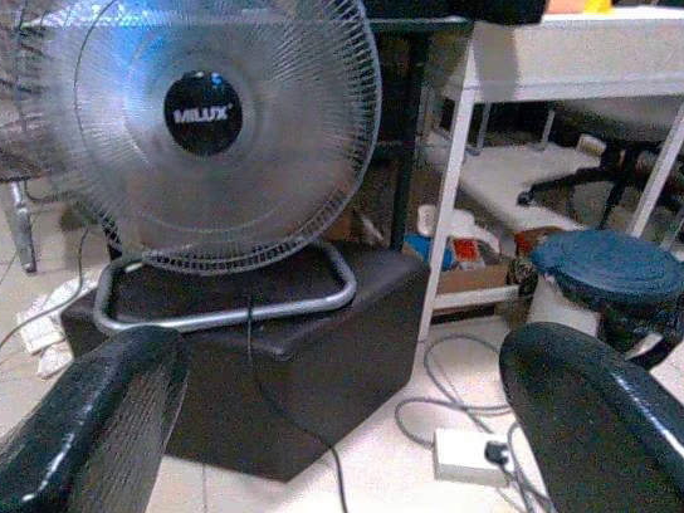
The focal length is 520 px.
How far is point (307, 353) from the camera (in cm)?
81.5
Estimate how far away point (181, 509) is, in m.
0.909
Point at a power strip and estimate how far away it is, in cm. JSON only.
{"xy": [460, 462], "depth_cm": 95.8}
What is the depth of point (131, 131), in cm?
66.6
